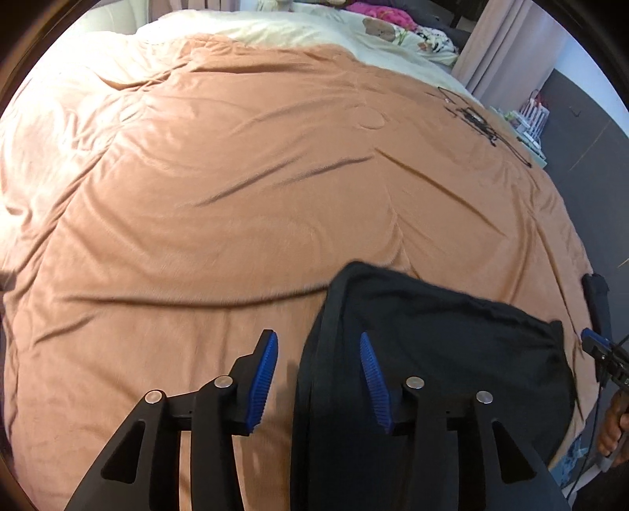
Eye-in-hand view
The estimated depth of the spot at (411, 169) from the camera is 0.275 m.
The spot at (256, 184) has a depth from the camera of 0.209 m.
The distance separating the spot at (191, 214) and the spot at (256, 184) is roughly 0.066 m.
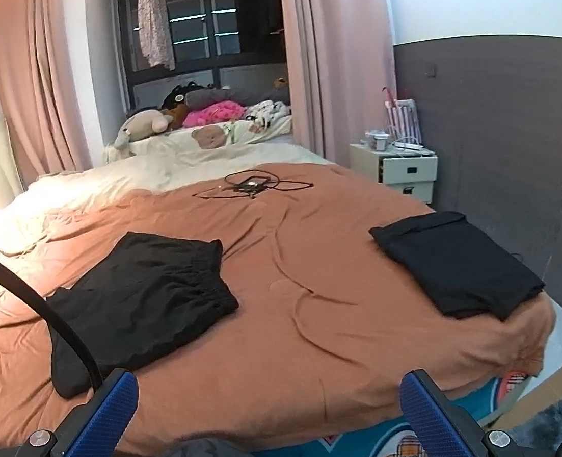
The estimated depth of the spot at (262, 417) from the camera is 0.279 m.
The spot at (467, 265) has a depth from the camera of 0.452 m.
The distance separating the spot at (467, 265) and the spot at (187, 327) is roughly 0.423 m.
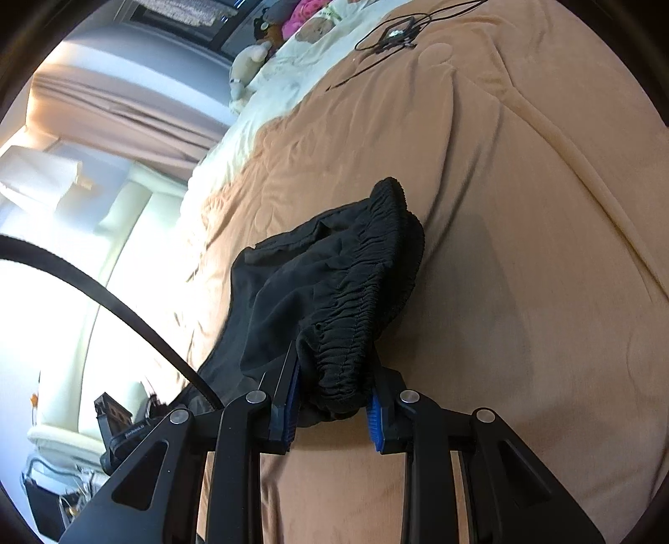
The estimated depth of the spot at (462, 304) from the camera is 0.154 m.
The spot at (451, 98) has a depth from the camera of 0.203 m.
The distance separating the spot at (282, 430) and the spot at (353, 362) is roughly 0.038 m.
